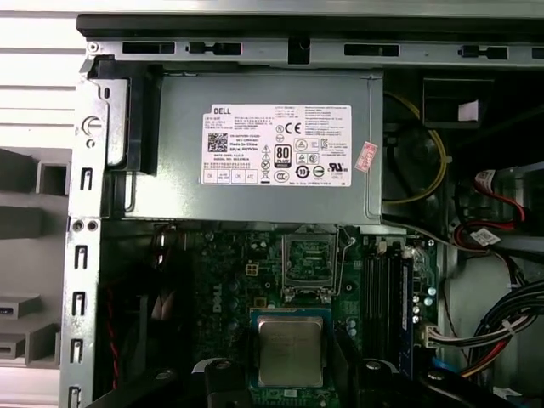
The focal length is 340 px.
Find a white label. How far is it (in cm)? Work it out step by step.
Pixel: (256, 144)
Edge pixels: (202, 143), (351, 146)
Apparent span = √((351 − 202)² + (146 − 143)²) = 149 px
Actual span ≈ 7.8 cm
Distance from the camera = focal length × actual span ÷ apparent span = 340 × 7.8 ÷ 149 = 17.8 cm
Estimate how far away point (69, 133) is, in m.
0.341
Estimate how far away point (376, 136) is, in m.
0.174
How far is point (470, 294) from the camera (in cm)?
31.8
